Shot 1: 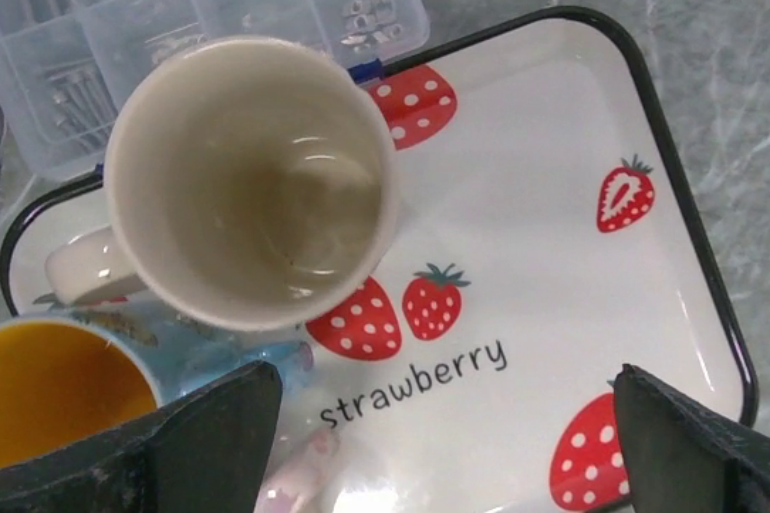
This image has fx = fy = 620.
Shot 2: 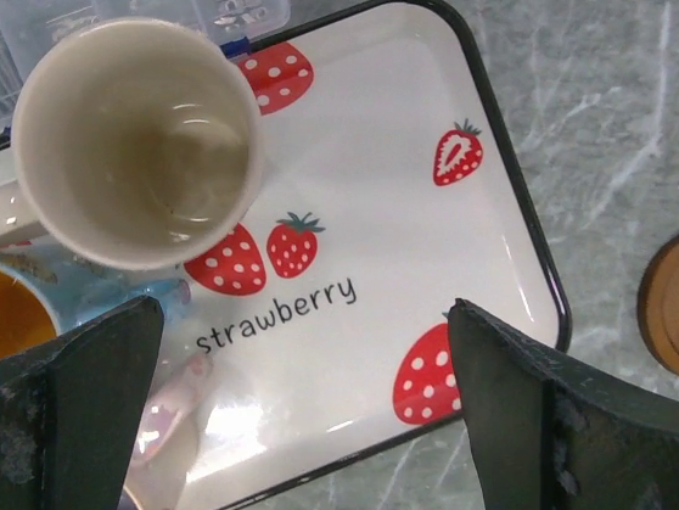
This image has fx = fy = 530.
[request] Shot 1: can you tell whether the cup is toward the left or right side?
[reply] Left.
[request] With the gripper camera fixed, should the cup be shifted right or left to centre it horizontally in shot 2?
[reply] Right.
